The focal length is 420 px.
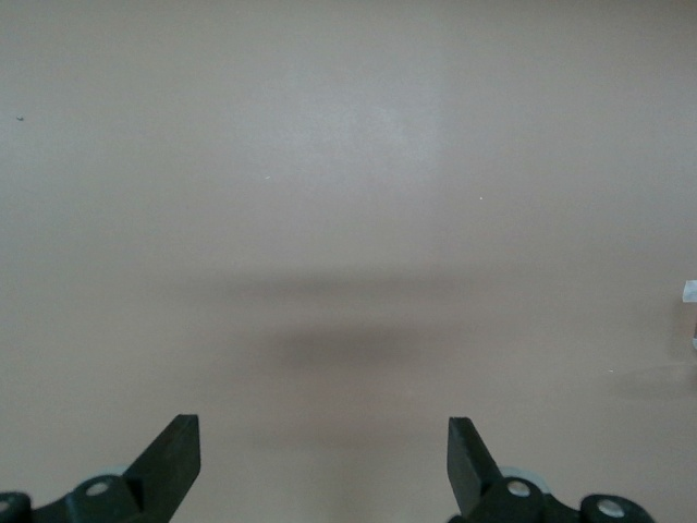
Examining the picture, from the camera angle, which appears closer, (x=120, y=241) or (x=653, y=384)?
(x=120, y=241)

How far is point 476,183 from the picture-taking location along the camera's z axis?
543mm

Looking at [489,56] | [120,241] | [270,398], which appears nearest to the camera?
[489,56]

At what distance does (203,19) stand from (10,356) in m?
0.522

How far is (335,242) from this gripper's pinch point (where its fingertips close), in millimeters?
402

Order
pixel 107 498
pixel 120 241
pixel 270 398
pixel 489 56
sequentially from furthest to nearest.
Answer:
pixel 270 398 > pixel 120 241 > pixel 489 56 > pixel 107 498

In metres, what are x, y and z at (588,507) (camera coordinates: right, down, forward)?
(0.054, 0.055, 0.096)

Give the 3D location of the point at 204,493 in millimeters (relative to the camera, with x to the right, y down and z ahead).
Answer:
(-220, 338, 624)

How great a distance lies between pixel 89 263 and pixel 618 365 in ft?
2.429

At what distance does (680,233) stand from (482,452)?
0.598m

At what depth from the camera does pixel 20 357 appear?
582 millimetres

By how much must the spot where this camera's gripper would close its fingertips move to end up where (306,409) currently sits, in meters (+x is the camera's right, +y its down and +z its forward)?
(-0.054, 0.141, 0.436)

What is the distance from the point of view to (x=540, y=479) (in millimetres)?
622

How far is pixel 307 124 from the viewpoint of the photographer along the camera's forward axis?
527mm

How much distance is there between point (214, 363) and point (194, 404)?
0.071 metres

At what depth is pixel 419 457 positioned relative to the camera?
61.6 centimetres

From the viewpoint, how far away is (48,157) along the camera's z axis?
53.1cm

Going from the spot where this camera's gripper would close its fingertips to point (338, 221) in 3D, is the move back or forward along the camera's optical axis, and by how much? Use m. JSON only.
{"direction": "forward", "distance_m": 0.386}

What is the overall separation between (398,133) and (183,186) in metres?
0.282

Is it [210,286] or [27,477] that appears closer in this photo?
[210,286]

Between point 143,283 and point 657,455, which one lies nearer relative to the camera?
point 143,283

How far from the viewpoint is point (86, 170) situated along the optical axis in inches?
21.06

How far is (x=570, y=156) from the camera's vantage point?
53.7cm

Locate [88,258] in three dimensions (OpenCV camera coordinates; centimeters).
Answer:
(-35.0, -1.0, 55.7)

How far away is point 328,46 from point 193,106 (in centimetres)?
18.2

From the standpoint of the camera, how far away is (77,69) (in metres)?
0.512

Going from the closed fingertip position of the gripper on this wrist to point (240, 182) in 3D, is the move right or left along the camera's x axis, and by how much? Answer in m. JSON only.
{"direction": "left", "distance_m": 0.133}
